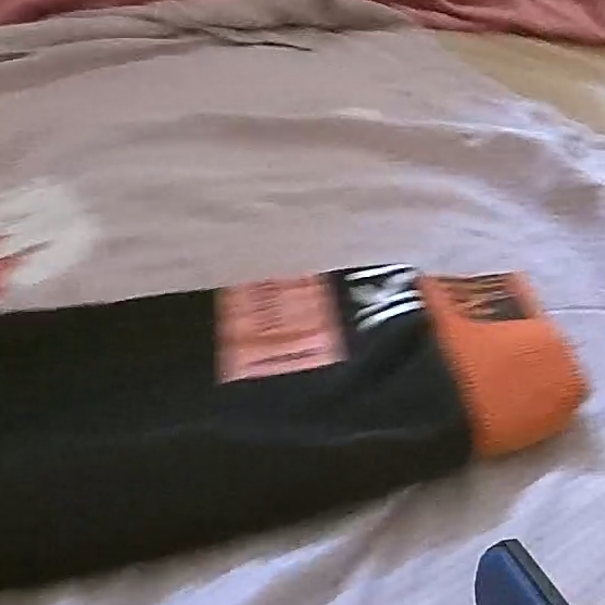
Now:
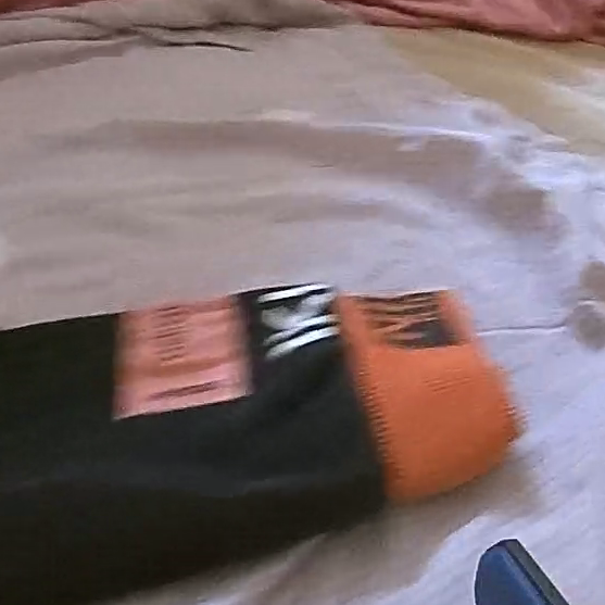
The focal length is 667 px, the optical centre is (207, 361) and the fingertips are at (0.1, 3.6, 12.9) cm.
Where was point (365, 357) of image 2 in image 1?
[449, 329]
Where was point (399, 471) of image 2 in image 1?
[482, 429]
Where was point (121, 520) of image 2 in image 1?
[233, 470]
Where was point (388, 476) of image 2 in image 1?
[473, 433]
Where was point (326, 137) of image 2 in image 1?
[396, 133]
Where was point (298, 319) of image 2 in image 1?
[384, 295]
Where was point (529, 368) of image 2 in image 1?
[591, 343]
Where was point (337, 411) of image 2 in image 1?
[425, 375]
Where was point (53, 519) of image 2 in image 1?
[167, 471]
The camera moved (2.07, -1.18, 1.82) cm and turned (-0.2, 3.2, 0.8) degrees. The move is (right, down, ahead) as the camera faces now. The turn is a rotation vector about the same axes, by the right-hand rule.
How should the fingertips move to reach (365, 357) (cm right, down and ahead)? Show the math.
Same point in image 1: (449, 329)
Lens distortion: too large to triangulate
Estimated depth ≈ 20.3 cm
Right of the camera = (x - centre x) × depth / focal length = (365 - 207) × 20.3 / 667 = 4.8 cm
Down from the camera = (y - centre y) × depth / focal length = (357 - 361) × 20.3 / 667 = -0.1 cm
From the fingertips = (right, down, depth) - fingertips = (4.8, -0.1, 20.3) - (0.1, 3.6, 12.9) = (4.7, -3.7, 7.4) cm
Between the fingers? no
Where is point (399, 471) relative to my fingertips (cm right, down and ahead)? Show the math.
Same point in image 1: (482, 429)
Lens distortion: large, but it mostly cancels out here
Corrected for the turn = (482, 429) rotated by (0.2, -3.2, -0.8) degrees = (440, 422)
Disparity in y = 422 - 471 = -49 px
Pixels from centre = 422 - 361 = 61 px
Depth = (focal length × move down - pixels from centre × move ahead) / disparity = (667 × (-1.18) - 61 × 1.82) / (-49) = (-787.06 - 111.02) / (-49) = -898.08 / (-49) = 18.3 cm
Right of the camera ≈ 5.5 cm
Down from the camera ≈ 3.2 cm
From the fingertips = (right, down, depth) - fingertips = (5.5, 3.2, 18.3) - (0.1, 3.6, 12.9) = (5.4, -0.4, 5.4) cm
Between the fingers? no
